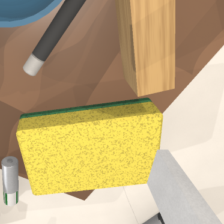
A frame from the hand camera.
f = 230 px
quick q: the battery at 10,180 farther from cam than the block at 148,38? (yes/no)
yes
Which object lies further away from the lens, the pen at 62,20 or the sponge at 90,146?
the sponge
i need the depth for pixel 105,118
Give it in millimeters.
approx. 165 mm
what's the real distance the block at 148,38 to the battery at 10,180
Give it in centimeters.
approx. 15.4 cm
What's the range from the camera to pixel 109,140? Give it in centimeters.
approx. 17.0 cm
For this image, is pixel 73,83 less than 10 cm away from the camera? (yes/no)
no
